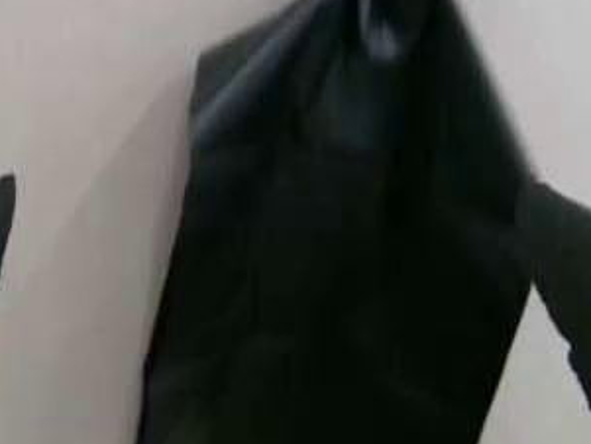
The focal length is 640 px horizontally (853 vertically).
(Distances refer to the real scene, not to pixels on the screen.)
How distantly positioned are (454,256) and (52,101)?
11.88 inches

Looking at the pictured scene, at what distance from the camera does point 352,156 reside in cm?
48.7

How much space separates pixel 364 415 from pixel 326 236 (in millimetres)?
119

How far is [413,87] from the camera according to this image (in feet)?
1.564

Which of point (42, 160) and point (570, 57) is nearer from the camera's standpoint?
point (42, 160)

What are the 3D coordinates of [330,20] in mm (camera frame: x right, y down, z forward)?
(23, -103, 435)

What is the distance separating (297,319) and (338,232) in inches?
2.47

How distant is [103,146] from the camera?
0.429 meters

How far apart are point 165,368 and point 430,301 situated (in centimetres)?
20.6

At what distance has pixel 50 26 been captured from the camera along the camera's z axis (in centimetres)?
39.7

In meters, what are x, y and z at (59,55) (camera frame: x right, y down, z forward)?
(-0.156, -0.083, 0.404)

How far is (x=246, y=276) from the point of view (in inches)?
18.49

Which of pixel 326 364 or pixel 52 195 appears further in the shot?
pixel 326 364

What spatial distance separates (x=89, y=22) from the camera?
0.405 meters

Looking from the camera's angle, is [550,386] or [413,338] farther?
[550,386]

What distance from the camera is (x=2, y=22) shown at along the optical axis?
38.6cm

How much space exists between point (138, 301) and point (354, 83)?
0.201 meters

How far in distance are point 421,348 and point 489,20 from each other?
0.645ft

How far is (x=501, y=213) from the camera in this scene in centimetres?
47.2

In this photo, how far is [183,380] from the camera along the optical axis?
44.9cm

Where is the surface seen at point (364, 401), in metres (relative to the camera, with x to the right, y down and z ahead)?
(0.055, 0.110, 0.532)
